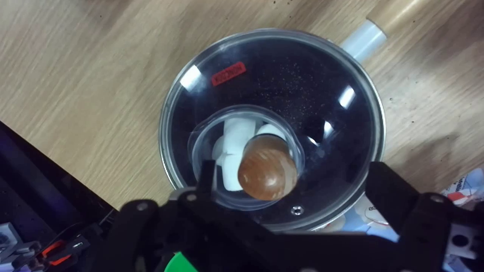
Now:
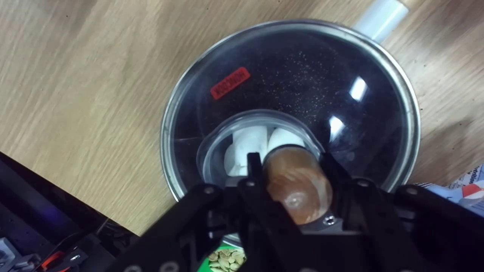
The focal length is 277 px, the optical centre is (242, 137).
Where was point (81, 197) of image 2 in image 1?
[90, 186]
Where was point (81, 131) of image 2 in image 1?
[99, 121]
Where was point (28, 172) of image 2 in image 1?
[41, 160]
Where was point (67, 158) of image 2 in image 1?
[82, 146]
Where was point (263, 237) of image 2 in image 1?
on the gripper
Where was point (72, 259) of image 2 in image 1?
[74, 246]
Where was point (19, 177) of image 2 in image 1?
[32, 163]
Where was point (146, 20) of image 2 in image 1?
[171, 25]
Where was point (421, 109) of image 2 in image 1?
[411, 122]
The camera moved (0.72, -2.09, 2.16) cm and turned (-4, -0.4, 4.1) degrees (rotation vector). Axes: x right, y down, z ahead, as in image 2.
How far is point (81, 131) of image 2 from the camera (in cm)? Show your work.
In image 1: (99, 121)
Lens distortion: small
With the camera's turn undone = (99, 121) rotated by (4, 0.4, -4.1) degrees = (99, 112)
Parallax in y = 112 − 131 = -19 px
Pixels from centre = 112 − 137 = -25 px
Depth = (focal length × move down − pixels from centre × move ahead) ÷ parallax = (277 × (-2.09) − (-25) × 2.16) ÷ (-19) = (-578.93 − (-54)) ÷ (-19) = -524.93 ÷ (-19) = 27.6 cm
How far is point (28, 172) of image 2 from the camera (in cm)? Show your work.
In image 1: (41, 160)
Lens distortion: small
With the camera's turn undone = (41, 160) rotated by (4, 0.4, -4.1) degrees = (46, 155)
Parallax in x = 46 − 28 = 18 px
Pixels from centre = 46 − 242 = -196 px
Depth = (focal length × move right − pixels from centre × move ahead) ÷ parallax = (277 × 0.72 − (-196) × 2.16) ÷ 18 = (199.44 − (-423.36)) ÷ 18 = 622.8 ÷ 18 = 34.6 cm
